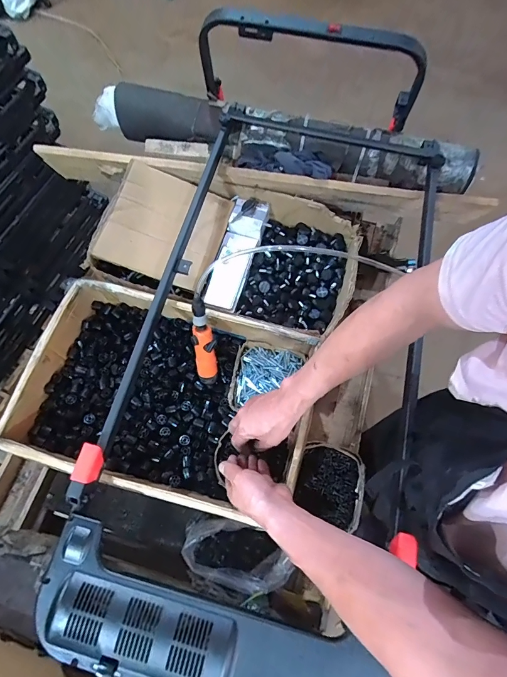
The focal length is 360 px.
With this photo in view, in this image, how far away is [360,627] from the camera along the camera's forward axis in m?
0.375

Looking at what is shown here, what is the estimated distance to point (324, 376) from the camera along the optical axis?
542mm

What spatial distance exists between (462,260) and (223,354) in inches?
19.94

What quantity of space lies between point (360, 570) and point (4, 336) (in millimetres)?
1529

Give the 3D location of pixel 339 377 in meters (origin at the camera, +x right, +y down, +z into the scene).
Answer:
(0.128, 0.058, 0.535)

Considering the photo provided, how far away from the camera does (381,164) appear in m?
0.844

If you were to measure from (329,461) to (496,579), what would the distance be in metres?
0.422

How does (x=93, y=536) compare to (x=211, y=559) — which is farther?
(x=211, y=559)

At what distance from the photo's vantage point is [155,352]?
2.526 feet

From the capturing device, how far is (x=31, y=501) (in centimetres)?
74.3

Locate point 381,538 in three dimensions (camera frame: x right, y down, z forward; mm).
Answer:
(229, 357, 641)

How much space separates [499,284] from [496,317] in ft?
0.126

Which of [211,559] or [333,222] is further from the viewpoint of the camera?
[333,222]

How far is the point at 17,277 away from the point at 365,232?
1252 mm

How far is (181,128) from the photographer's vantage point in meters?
0.918

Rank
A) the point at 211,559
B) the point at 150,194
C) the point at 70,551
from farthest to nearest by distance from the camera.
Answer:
the point at 150,194
the point at 211,559
the point at 70,551

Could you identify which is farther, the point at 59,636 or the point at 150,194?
the point at 150,194

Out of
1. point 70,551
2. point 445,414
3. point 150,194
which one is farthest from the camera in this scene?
point 150,194

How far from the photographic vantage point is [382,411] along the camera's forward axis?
4.618 ft

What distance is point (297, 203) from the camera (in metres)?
0.865

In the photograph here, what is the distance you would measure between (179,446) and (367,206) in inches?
28.27

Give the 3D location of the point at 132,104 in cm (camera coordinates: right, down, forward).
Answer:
(-31.9, -61.6, 94.6)

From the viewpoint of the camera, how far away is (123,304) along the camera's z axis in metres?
0.796
